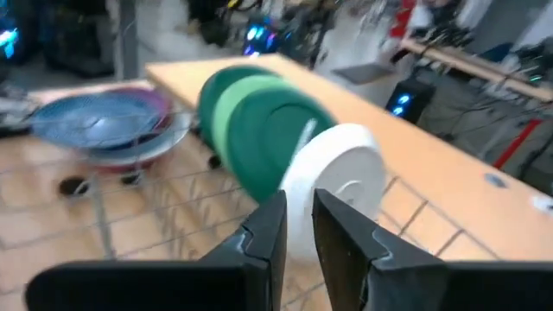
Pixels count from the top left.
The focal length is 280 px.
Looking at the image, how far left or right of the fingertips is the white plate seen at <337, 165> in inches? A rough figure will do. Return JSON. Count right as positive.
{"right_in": 3}

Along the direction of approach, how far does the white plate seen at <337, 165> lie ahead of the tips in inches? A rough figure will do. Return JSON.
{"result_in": 10}

